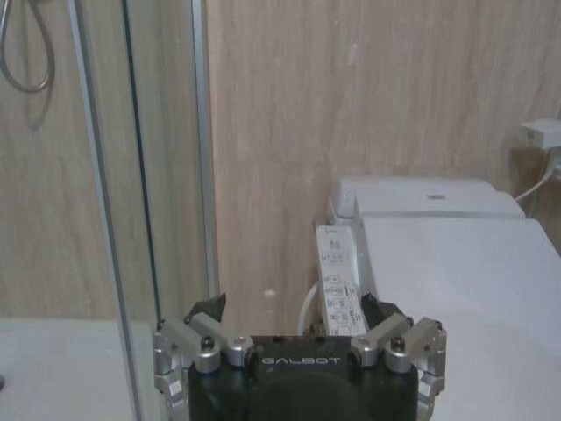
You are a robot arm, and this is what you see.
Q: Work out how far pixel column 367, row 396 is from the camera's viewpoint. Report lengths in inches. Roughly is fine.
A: 4 inches
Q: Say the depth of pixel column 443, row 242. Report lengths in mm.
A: 546 millimeters
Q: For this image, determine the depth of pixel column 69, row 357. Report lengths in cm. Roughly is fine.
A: 88 centimeters
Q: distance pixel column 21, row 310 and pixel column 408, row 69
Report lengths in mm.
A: 1358 millimeters
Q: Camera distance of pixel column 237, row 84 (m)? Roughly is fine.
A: 0.80 meters
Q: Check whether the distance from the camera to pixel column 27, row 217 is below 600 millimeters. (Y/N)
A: N
